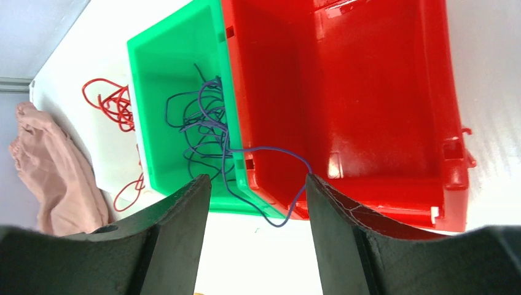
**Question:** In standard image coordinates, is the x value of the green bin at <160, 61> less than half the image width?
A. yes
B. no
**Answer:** A

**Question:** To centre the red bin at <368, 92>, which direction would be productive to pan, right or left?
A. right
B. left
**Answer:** A

